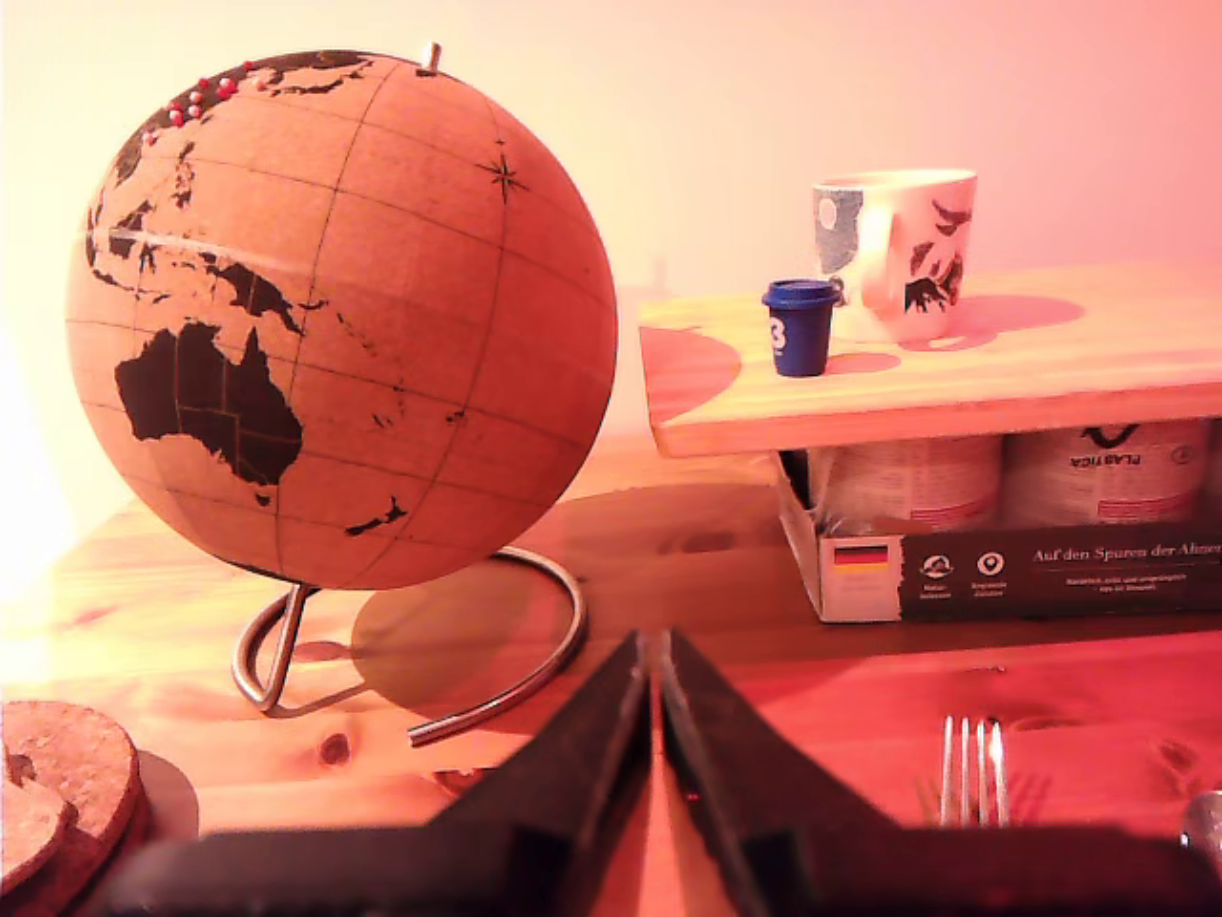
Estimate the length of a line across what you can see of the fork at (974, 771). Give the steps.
True size ≈ 2.6 cm
Endpoints: (942, 771), (1005, 771)
Apparent size = 1005 - 942 = 63 px
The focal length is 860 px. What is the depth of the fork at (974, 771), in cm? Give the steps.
Distance = focal length · true size / apparent size = 860 · 2.6 / 63 = 35.5 cm
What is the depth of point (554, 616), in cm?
53.0
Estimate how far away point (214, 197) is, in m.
0.320
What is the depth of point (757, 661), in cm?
46.9
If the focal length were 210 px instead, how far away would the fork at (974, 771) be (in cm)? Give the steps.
Distance = focal length · true size / apparent size = 210 · 2.6 / 63 = 8.7 cm
